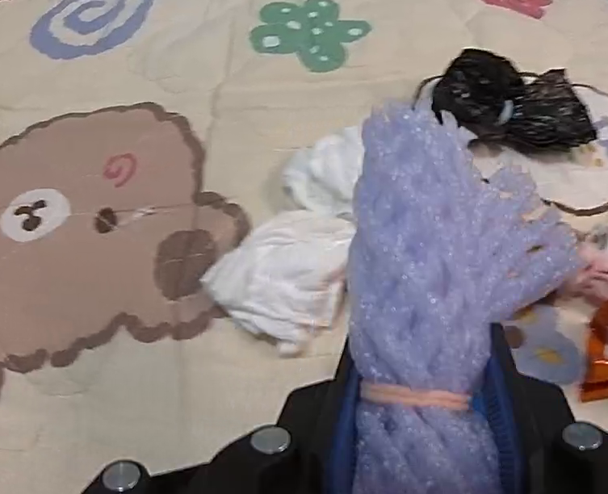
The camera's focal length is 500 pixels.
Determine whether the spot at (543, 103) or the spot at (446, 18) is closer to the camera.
In the comparison between the spot at (543, 103) and the spot at (446, 18), the closer to the camera is the spot at (543, 103).

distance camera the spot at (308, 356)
Measured from the camera, the spot at (308, 356) is 0.233 m away.

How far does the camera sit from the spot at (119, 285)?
The z-distance from the camera to the spot at (119, 285) is 0.250 m.

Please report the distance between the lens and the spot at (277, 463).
Looking through the camera, the spot at (277, 463) is about 0.076 m away.

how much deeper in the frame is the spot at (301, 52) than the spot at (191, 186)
The spot at (301, 52) is farther from the camera than the spot at (191, 186) by 0.067 m.

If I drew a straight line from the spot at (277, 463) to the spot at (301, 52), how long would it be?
Going straight from the spot at (277, 463) to the spot at (301, 52) covers 0.329 m.

